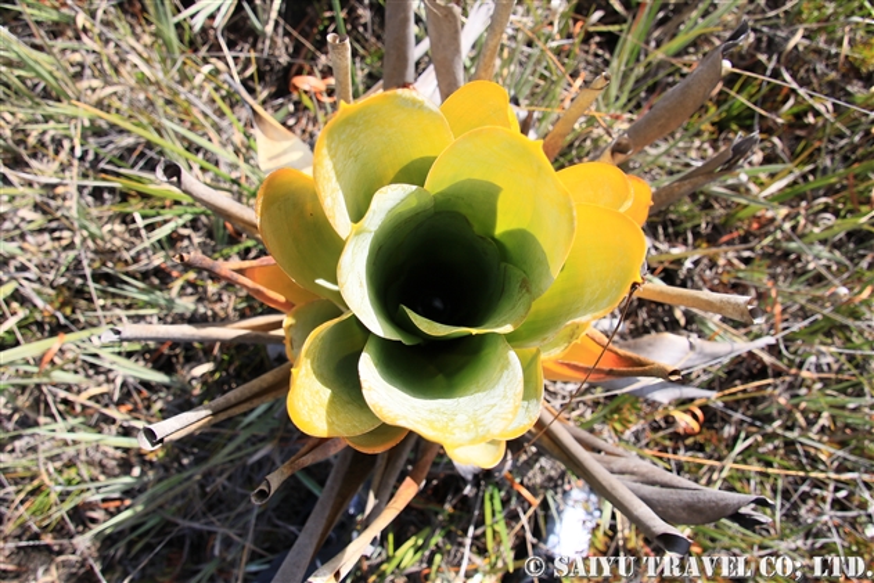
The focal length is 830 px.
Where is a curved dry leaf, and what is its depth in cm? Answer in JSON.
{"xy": [696, 503], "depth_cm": 78.6}
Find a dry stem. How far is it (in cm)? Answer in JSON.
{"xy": [187, 334], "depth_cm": 79.8}
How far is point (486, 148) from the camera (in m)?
0.656
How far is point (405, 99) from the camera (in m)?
0.646
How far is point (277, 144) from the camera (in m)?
0.869
